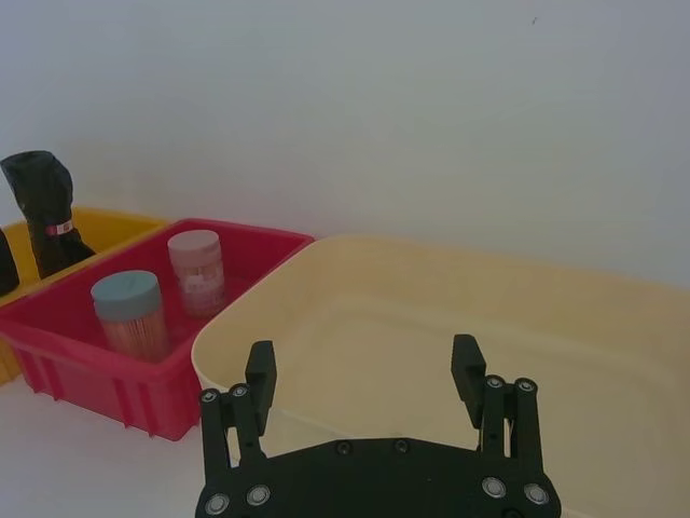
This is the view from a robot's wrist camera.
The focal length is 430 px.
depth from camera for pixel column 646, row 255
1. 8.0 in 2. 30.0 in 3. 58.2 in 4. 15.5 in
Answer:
4.
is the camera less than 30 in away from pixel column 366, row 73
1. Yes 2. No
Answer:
1.
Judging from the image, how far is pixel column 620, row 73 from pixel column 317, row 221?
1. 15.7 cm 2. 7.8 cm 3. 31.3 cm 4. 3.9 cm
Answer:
3.
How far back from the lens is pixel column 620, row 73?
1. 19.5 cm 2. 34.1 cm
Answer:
2.
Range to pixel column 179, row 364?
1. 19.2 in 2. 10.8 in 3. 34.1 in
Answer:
2.
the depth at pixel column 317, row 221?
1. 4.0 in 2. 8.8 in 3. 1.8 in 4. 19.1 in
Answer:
4.
